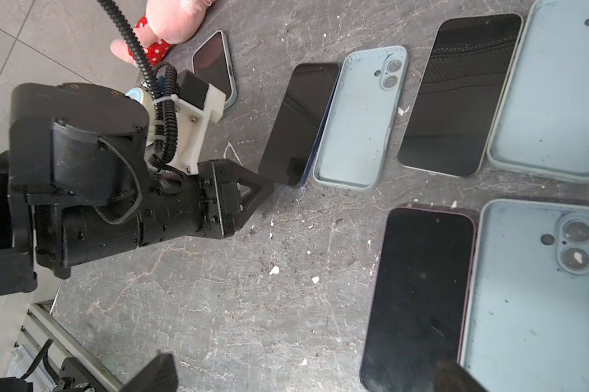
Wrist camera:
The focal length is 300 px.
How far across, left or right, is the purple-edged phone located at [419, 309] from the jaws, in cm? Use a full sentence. To line the gripper up with the purple-edged phone located at [419, 309], it needs to move 9.4 cm to the right.
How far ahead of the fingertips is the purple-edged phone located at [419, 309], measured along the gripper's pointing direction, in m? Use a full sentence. In the pointing direction, the distance still to close between the jaws and the purple-edged phone located at [419, 309] is 0.116 m.
